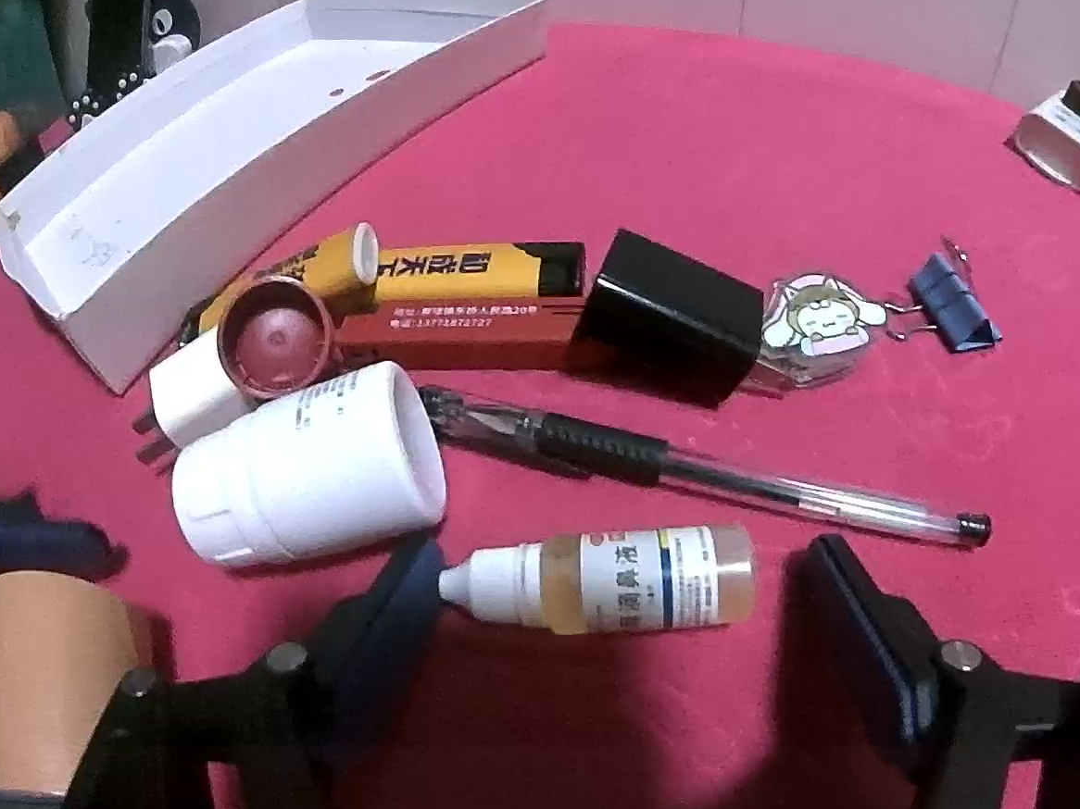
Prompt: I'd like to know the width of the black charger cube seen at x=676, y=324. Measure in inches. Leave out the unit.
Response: 1.7

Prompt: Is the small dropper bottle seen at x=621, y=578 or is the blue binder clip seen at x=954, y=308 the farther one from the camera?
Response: blue binder clip

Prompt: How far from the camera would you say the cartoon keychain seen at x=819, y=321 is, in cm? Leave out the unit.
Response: 14.7

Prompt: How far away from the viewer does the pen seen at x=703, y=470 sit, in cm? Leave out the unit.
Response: 12.8

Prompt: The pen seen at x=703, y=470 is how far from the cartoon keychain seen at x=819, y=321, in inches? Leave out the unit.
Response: 2.1

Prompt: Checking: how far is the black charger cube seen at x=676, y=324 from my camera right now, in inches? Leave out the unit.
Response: 5.1

